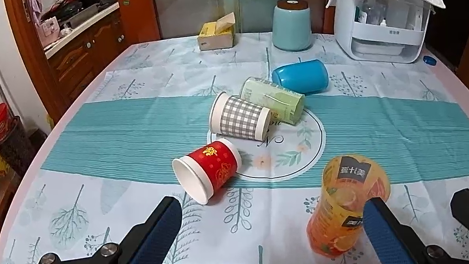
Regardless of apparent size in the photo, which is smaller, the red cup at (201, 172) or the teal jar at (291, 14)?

The red cup

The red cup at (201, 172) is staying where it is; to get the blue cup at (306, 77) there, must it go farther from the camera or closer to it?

Closer

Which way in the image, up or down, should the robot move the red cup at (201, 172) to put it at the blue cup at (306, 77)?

Up

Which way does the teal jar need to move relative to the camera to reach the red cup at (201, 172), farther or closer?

Closer

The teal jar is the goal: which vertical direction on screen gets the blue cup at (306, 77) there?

Up

